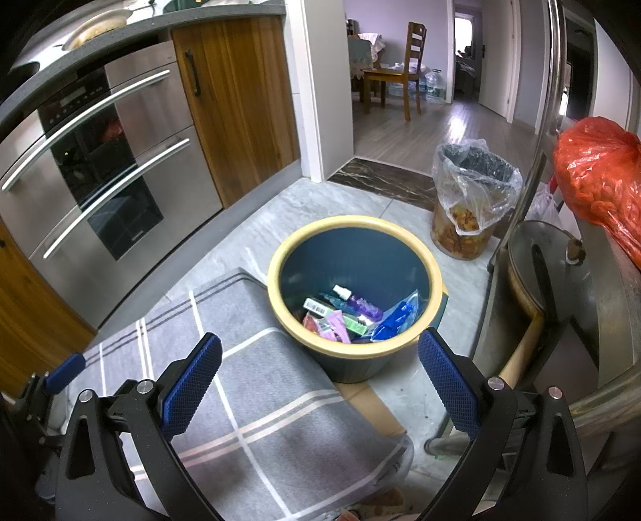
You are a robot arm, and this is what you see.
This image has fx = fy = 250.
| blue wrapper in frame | YES |
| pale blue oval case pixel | pale blue oval case not visible |
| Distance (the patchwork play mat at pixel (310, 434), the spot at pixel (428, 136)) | not found |
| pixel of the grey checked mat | (261, 401) |
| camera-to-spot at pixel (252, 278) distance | 0.43 m |
